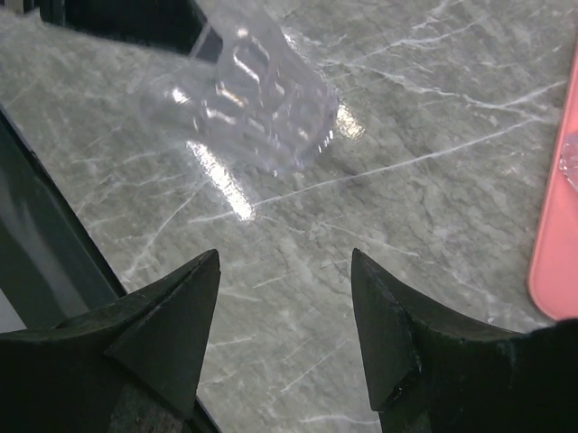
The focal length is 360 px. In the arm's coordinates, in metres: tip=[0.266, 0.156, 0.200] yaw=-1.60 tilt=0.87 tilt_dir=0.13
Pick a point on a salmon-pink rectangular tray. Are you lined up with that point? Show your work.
Salmon-pink rectangular tray: at (553, 280)
Going straight down, the gripper lands at: (329, 231)
Gap right in the picture ≈ 0.189 m
Gap up in the picture ≈ -0.038 m
Picture right, in the arm's axes = (cos(yaw), sin(yaw)) = (cos(-1.60), sin(-1.60)) = (-0.029, -1.000)
Picture up, in the arm's axes = (-sin(yaw), cos(yaw)) = (1.000, -0.029)
Move = gap right × picture right + gap up × picture up = 0.189 × (-0.029, -1.000) + (-0.038) × (1.000, -0.029) = (-0.043, -0.188) m
New position = tip + move = (0.266, 0.156) + (-0.043, -0.188) = (0.223, -0.032) m
Length of the move = √((-0.043)² + (-0.188)²) = 0.193 m
Lined up (within 0.02 m)? 0.193 ≥ 0.02, so no
